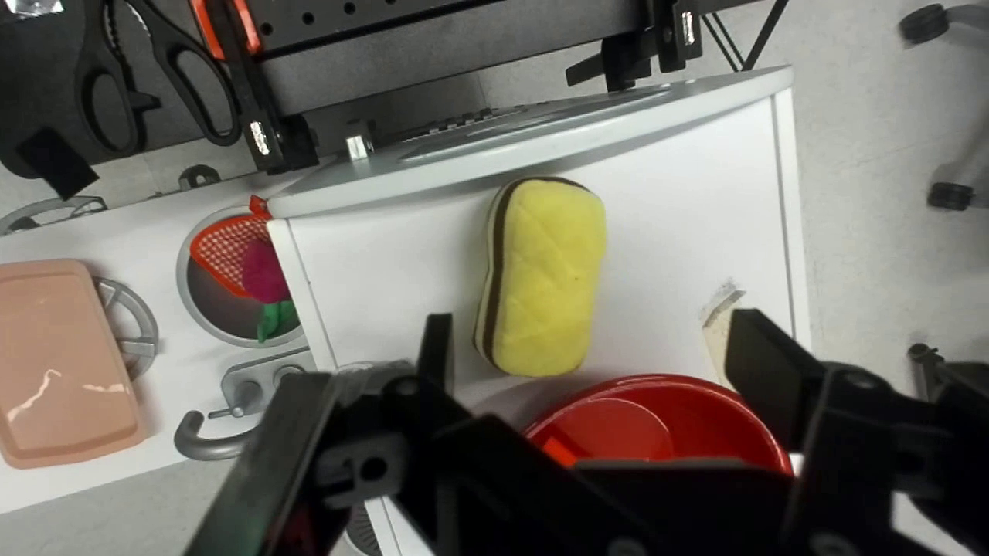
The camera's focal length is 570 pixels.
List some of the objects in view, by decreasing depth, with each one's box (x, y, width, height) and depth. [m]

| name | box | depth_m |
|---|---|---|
| red mesh strainer | [190, 214, 80, 83] | 0.633 |
| black scissors | [75, 0, 166, 156] | 0.340 |
| red bowl | [524, 375, 268, 100] | 0.303 |
| yellow plush sponge | [474, 178, 132, 199] | 0.232 |

